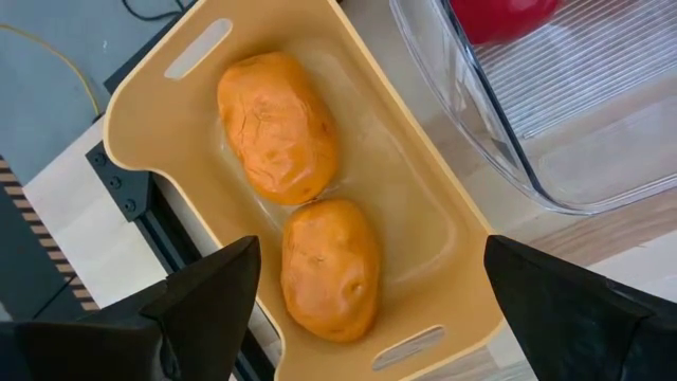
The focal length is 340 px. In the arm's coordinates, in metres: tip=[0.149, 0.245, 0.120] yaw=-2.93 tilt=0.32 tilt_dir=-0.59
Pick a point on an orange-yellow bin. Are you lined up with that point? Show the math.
Orange-yellow bin: at (163, 135)
Spot straight below the gripper: (399, 199)
Offset right in the picture ~ -0.138 m
Offset up in the picture ~ 0.043 m
Picture right, in the arm's axes = (cos(yaw), sin(yaw)) = (cos(-2.93), sin(-2.93)) = (-0.978, -0.210)
Picture up, in the arm's axes = (-sin(yaw), cos(yaw)) = (0.210, -0.978)
Move = offset right * picture right + offset up * picture up = -0.138 * (-0.978, -0.210) + 0.043 * (0.210, -0.978) = (0.144, -0.013) m
Target = tip + move = (0.149, 0.245) + (0.144, -0.013) = (0.293, 0.232) m
Distance to move = sqrt(0.144**2 + (-0.013)**2) = 0.145 m
Lined up (within 0.02 m)? 0.145 >= 0.02, so no
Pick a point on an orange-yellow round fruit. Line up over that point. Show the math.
Orange-yellow round fruit: at (276, 116)
Spot straight below the gripper: (399, 199)
Offset right in the picture ~ -0.061 m
Offset up in the picture ~ 0.051 m
Picture right, in the arm's axes = (cos(yaw), sin(yaw)) = (cos(-2.93), sin(-2.93)) = (-0.978, -0.210)
Picture up, in the arm's axes = (-sin(yaw), cos(yaw)) = (0.210, -0.978)
Move = offset right * picture right + offset up * picture up = -0.061 * (-0.978, -0.210) + 0.051 * (0.210, -0.978) = (0.070, -0.037) m
Target = tip + move = (0.149, 0.245) + (0.070, -0.037) = (0.219, 0.208) m
Distance to move = sqrt(0.070**2 + (-0.037)**2) = 0.079 m
Lined up already (within 0.02 m)? 0.079 >= 0.02, so no
